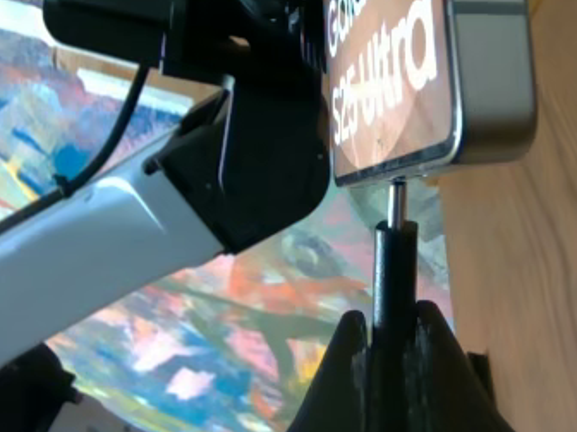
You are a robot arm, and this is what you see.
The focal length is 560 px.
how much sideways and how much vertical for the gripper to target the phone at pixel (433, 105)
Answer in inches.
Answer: 0.3 in right / 2.0 in up
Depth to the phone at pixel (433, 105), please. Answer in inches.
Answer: about 2.2 in
